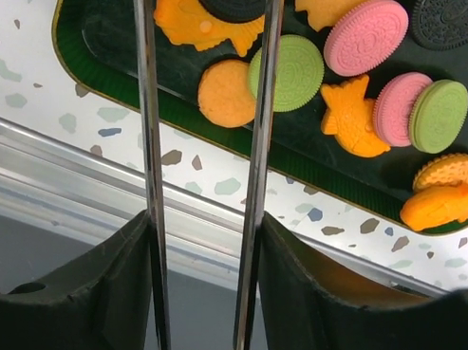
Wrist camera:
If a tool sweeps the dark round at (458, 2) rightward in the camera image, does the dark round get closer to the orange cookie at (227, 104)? no
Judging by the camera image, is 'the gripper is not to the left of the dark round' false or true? false
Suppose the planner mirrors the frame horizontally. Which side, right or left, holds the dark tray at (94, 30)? right
